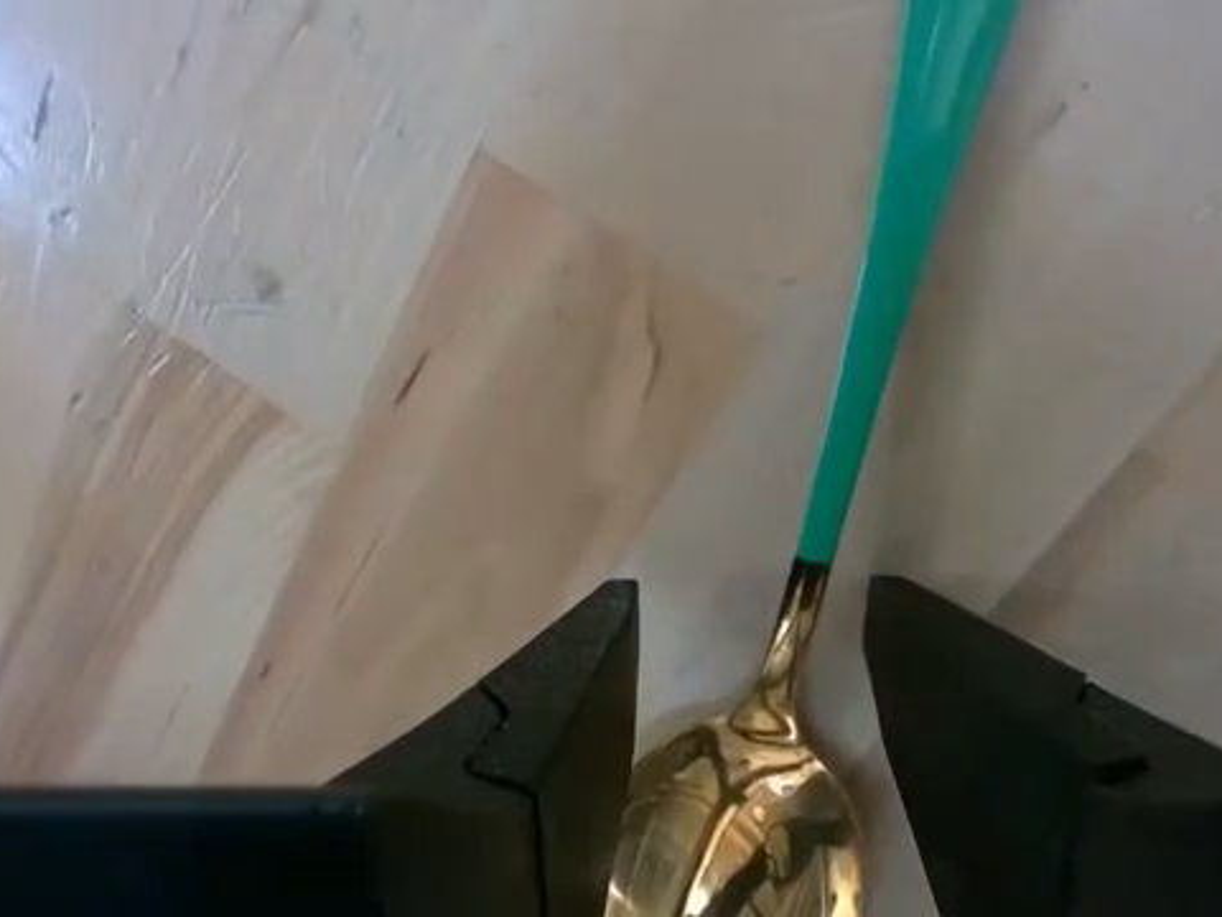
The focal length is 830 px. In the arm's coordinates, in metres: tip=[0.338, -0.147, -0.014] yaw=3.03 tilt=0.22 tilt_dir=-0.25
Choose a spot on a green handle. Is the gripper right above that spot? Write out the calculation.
Green handle: pixel (884, 304)
Spot straight below the gripper: (758, 609)
Gap right in the image ~ 0.014 m
Gap up in the image ~ 0.041 m
Image right, in the arm's axes = (cos(yaw), sin(yaw)) = (cos(3.03), sin(3.03)) = (-0.994, 0.111)
Image up, in the arm's axes = (-sin(yaw), cos(yaw)) = (-0.111, -0.994)
Move = gap right * image right + gap up * image up = 0.014 * (-0.994, 0.111) + 0.041 * (-0.111, -0.994) = (-0.018, -0.039) m
Goal = tip + move = (0.338, -0.147) + (-0.018, -0.039) = (0.320, -0.186) m
Distance to move = sqrt((-0.018)**2 + (-0.039)**2) = 0.043 m
Lined up (within 0.02 m)? 0.043 >= 0.02, so no
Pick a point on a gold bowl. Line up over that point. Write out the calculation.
Gold bowl: pixel (737, 816)
Spot straight below the gripper: (758, 609)
Gap right in the image ~ -0.002 m
Gap up in the image ~ -0.028 m
Image right, in the arm's axes = (cos(yaw), sin(yaw)) = (cos(3.03), sin(3.03)) = (-0.994, 0.111)
Image up, in the arm's axes = (-sin(yaw), cos(yaw)) = (-0.111, -0.994)
Move = gap right * image right + gap up * image up = -0.002 * (-0.994, 0.111) + (-0.028) * (-0.111, -0.994) = (0.005, 0.028) m
Goal = tip + move = (0.338, -0.147) + (0.005, 0.028) = (0.343, -0.119) m
Distance to move = sqrt(0.005**2 + 0.028**2) = 0.028 m
Lined up to begin with (within 0.02 m)? 0.028 >= 0.02, so no
